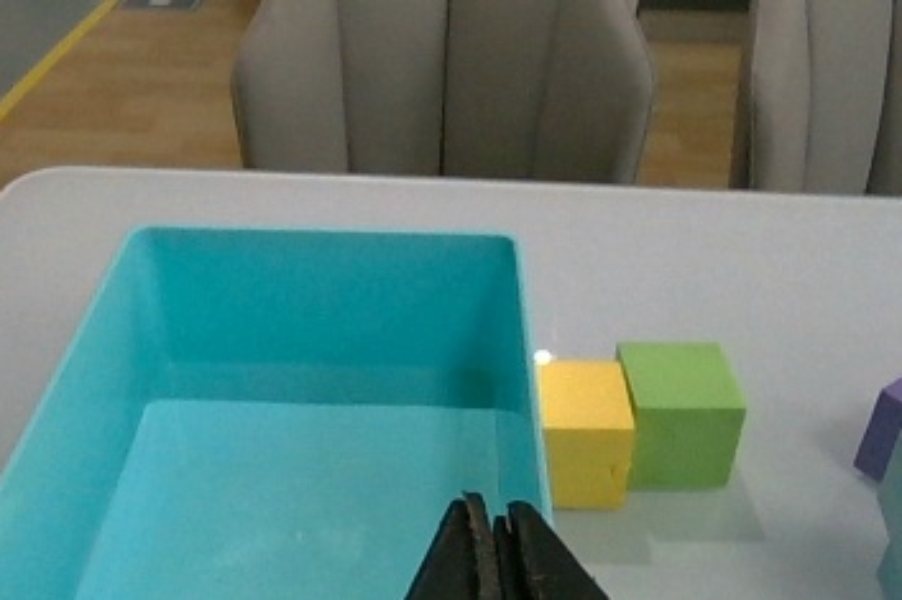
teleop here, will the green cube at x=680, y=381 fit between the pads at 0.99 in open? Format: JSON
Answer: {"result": false}
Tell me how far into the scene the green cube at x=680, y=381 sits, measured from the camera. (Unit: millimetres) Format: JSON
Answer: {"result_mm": 552}
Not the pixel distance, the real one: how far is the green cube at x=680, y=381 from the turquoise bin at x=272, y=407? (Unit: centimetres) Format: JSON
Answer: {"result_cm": 24.4}
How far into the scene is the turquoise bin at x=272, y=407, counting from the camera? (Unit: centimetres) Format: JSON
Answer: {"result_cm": 63.1}
